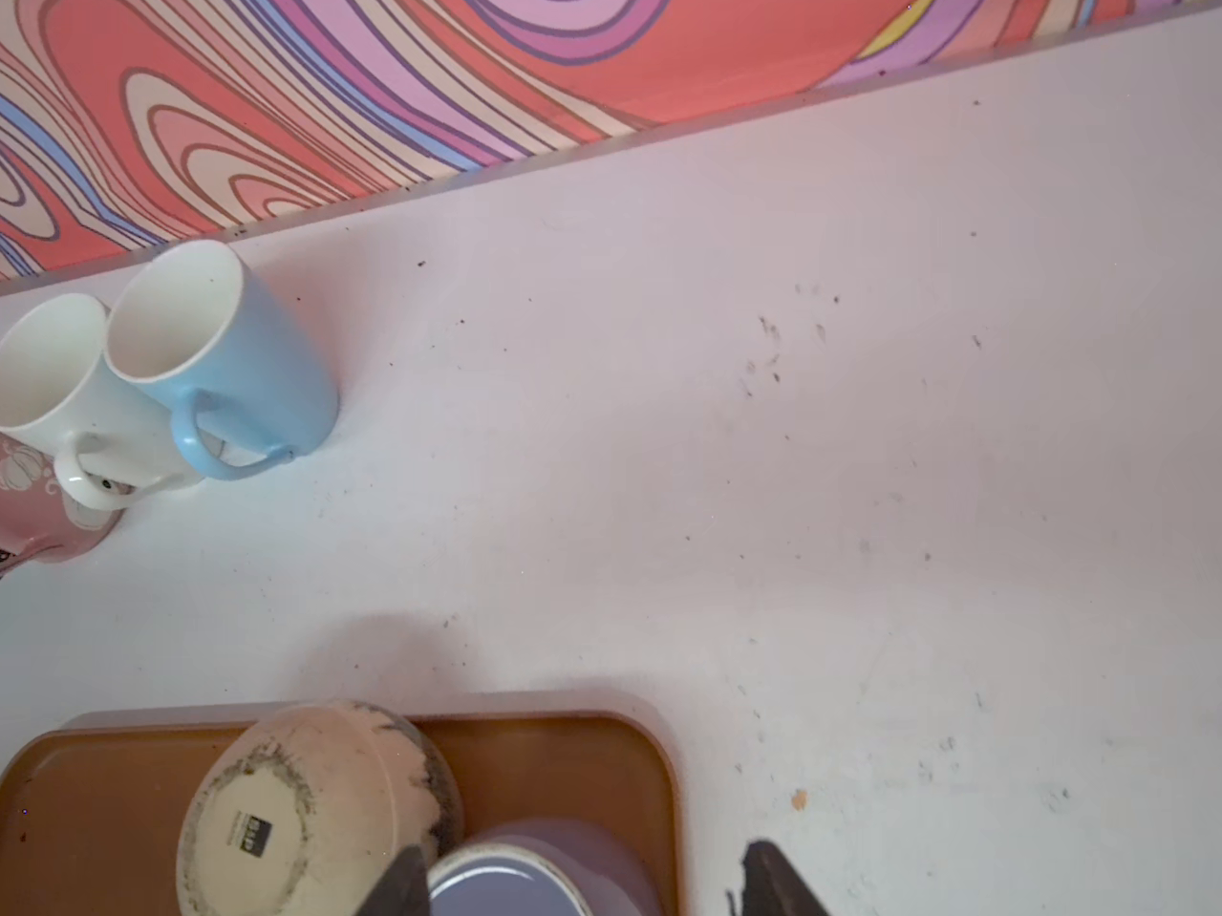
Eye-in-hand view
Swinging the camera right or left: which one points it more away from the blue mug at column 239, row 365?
right
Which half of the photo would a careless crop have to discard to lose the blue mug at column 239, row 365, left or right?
left
